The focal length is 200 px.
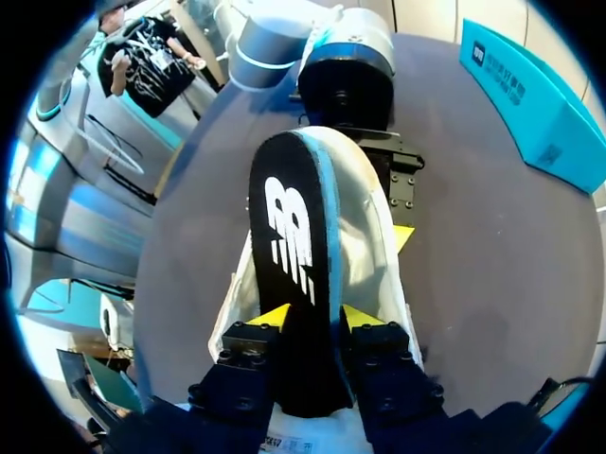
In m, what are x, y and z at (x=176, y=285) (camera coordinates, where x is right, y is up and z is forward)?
(-0.198, -0.075, 0.225)

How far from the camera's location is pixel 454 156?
0.619 feet

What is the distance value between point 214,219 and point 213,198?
3.7 cm

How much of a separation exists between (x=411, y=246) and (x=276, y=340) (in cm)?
14.9

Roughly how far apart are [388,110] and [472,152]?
161 millimetres

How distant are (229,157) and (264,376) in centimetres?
30.1

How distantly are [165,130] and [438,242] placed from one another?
2558 mm

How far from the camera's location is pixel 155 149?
151.0cm

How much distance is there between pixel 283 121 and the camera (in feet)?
0.90

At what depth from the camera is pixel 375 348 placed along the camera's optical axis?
7.1 centimetres

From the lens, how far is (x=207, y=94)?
910mm

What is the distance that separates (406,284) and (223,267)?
0.20m

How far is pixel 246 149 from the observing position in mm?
270

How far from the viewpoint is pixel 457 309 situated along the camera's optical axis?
0.464 ft

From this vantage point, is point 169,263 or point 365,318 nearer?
point 365,318

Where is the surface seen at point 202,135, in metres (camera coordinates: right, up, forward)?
(-0.238, 0.202, 0.330)

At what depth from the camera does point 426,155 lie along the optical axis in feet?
0.65

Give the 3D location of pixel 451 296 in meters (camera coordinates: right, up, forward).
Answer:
(0.125, -0.059, 0.147)

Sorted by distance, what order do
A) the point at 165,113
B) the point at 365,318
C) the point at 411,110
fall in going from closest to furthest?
the point at 365,318 → the point at 411,110 → the point at 165,113

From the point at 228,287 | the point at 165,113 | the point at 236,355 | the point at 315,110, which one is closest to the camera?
the point at 236,355

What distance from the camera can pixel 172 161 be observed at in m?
1.73

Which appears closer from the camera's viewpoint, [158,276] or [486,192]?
[486,192]

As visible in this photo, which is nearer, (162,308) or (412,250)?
(412,250)
